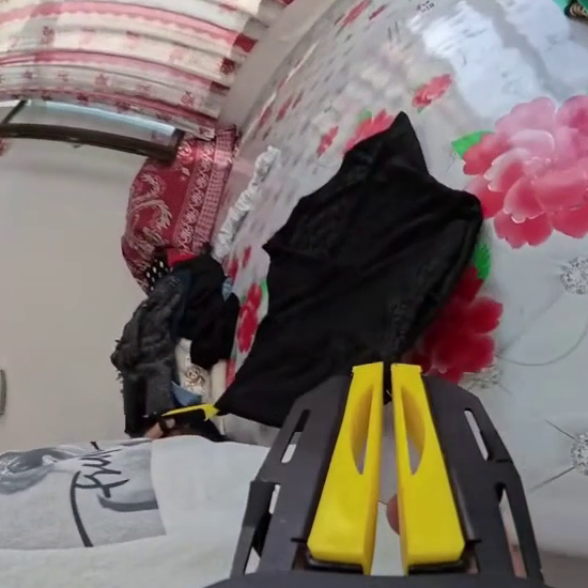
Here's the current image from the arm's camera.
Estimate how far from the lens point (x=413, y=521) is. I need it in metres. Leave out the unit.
0.049
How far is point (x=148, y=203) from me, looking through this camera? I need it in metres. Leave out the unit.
1.808
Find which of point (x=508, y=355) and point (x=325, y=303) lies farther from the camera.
point (x=325, y=303)
